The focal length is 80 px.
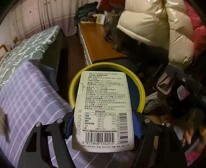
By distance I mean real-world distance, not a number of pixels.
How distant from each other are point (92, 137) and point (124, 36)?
564 millimetres

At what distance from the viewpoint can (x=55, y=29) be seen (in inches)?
41.36

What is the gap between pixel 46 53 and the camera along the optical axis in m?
0.662

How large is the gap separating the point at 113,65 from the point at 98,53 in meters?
0.304

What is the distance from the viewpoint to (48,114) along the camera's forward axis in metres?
0.131

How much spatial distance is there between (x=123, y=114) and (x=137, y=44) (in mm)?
344

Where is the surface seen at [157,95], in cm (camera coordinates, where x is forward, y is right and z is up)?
(35.9, 30.9, -5.6)

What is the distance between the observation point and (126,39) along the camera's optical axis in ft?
1.520

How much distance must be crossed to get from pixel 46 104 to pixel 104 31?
1.022 metres

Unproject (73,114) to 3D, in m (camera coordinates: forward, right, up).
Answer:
(0.087, -0.035, -0.035)

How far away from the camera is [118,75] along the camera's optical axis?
124mm

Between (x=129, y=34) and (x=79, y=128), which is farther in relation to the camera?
(x=129, y=34)

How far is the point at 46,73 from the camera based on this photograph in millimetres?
333

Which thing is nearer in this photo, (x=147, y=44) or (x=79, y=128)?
(x=79, y=128)

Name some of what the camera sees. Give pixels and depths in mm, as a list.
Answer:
- trash bin [141, 90]: 238 mm
- pale green tea carton [103, 110]: 92 mm

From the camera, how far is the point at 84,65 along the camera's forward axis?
1.351m

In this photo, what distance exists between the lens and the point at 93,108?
0.303ft
